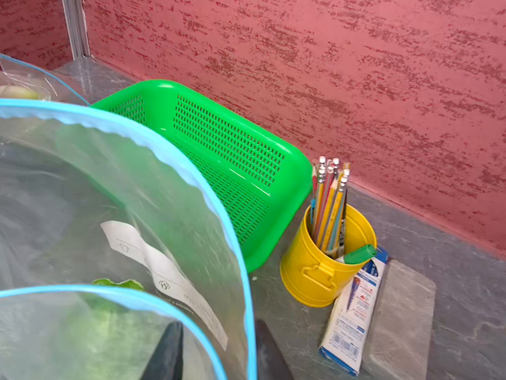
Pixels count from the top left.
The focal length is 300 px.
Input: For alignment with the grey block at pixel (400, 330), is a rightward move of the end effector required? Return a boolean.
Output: True
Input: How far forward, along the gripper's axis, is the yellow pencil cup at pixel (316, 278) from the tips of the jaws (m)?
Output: 0.226 meters.
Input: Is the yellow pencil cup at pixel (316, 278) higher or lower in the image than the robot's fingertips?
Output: Higher.
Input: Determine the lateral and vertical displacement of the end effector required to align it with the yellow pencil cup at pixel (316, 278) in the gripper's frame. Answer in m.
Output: 0.133 meters to the right / 0.201 meters down.
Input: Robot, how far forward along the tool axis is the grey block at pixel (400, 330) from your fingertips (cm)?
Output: 20.2 centimeters.
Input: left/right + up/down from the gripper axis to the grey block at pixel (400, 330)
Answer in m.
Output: 0.243 meters to the right / 0.260 meters down.
